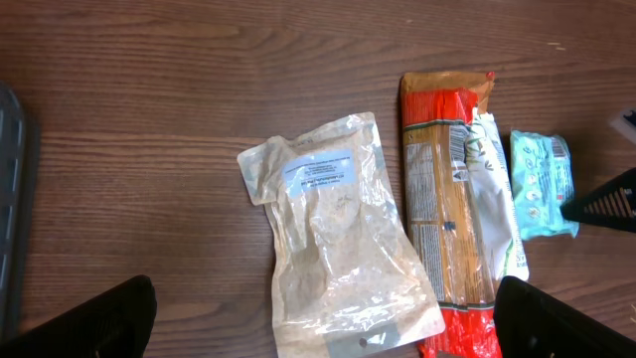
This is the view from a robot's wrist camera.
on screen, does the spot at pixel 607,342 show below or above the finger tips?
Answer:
below
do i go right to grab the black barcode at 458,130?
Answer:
yes
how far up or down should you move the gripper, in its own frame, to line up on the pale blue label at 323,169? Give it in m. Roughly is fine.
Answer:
down 0.06
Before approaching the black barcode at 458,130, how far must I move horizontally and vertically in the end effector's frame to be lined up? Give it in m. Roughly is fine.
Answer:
right 0.14, down 0.02
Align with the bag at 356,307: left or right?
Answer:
right
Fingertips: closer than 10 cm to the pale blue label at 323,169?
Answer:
no
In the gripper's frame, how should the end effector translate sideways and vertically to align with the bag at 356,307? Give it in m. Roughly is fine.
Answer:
right 0.03, down 0.17
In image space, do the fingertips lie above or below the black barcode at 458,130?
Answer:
below
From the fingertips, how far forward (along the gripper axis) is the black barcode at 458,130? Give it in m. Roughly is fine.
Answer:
0.23
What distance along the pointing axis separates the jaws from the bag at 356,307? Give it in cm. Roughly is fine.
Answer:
15
